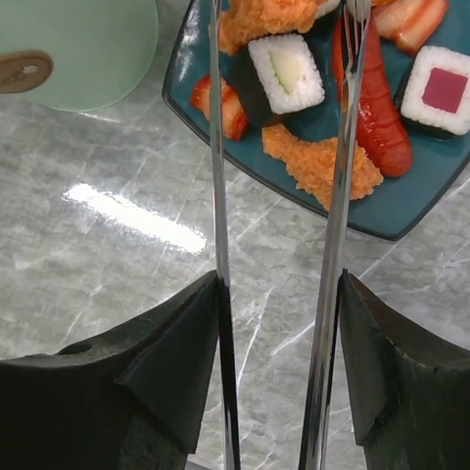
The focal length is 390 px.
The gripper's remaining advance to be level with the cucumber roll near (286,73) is 11.1 centimeters.
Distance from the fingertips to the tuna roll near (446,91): 14.5 centimeters.
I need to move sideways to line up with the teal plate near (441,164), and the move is 9.5 centimeters to the right.
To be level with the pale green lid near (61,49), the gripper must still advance 8.3 centimeters.
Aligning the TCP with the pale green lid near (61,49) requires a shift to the left.
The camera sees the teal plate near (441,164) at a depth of 23.5 centimeters.
